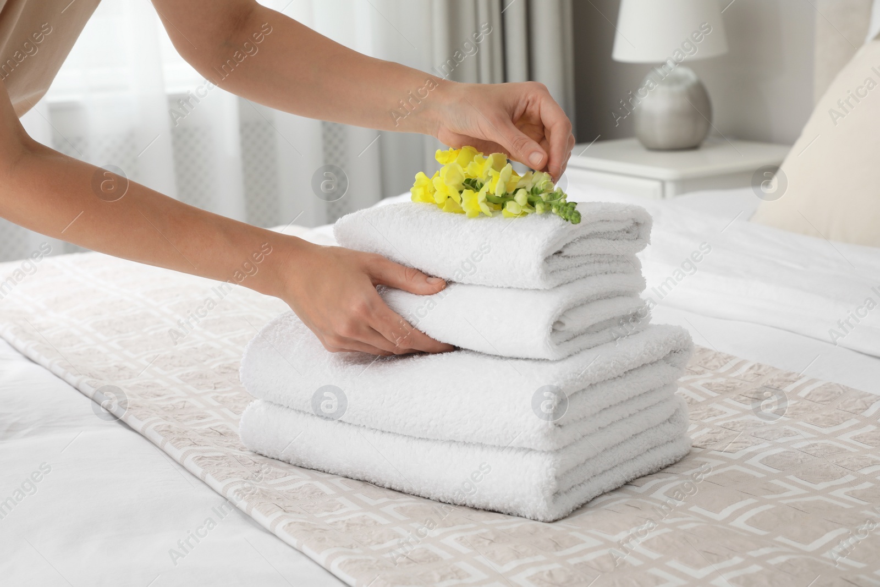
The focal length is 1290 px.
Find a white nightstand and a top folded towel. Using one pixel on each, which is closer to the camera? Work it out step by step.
White nightstand: at (671, 165), depth ≈ 259.4 cm
Top folded towel: at (502, 242), depth ≈ 105.9 cm
Compare the depths: 105.9 < 259.4
Closer: top folded towel
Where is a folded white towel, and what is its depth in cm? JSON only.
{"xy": [462, 383], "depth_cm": 106.5}
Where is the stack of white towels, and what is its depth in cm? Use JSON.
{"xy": [505, 375], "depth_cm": 105.1}
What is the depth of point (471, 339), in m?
1.077
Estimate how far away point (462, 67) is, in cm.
330.1
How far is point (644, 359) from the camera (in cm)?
110.9
